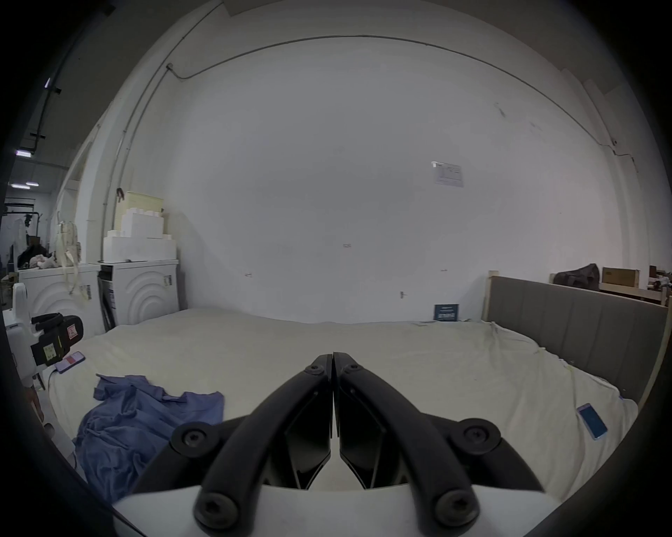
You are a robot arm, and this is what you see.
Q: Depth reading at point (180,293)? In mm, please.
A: 1303
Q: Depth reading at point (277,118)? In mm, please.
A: 1143
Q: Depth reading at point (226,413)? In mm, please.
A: 351
